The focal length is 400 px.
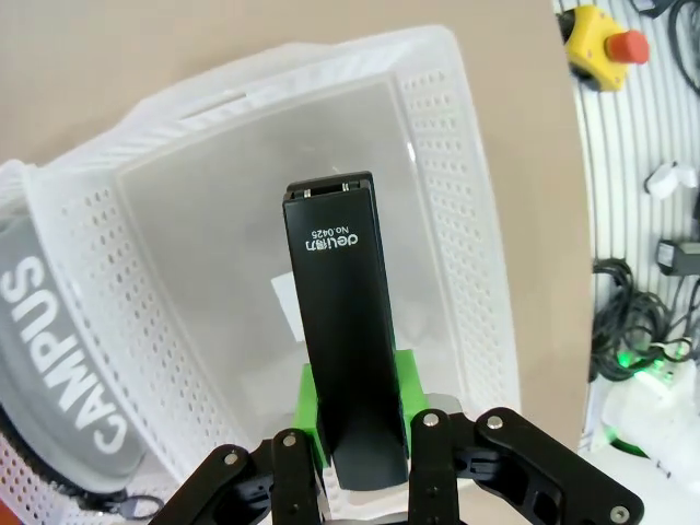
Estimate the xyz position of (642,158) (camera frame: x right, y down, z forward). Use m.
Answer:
(0.394, -0.149, 0.420)

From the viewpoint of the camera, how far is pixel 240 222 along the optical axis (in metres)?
0.240

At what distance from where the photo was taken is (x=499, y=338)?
22.1 centimetres

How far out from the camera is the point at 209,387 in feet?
0.885

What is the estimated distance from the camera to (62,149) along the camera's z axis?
0.205 meters

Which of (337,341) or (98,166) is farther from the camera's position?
(98,166)

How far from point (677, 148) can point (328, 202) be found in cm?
59.7

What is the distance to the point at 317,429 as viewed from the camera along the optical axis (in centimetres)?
11.3

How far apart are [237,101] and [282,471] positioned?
167 millimetres

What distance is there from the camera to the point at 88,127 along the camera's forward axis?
205mm

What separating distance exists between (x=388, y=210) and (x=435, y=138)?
62 millimetres

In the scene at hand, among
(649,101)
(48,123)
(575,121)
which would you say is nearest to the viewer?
(48,123)

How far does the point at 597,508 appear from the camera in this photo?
62mm

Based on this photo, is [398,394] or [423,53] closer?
[398,394]

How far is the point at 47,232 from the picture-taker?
0.494 feet

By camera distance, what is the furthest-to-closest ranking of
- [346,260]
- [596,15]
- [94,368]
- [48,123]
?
[596,15] → [94,368] → [48,123] → [346,260]

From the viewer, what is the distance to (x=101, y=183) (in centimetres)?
20.1

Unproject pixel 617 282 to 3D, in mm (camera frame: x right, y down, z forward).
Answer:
(377, 21, 475)

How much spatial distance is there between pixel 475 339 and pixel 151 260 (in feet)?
0.730

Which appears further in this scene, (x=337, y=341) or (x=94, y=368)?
(x=94, y=368)

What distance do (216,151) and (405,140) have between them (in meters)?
0.117

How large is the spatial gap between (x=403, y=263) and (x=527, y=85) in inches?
6.13

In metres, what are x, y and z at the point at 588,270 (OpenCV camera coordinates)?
(0.205, 0.002, 0.300)
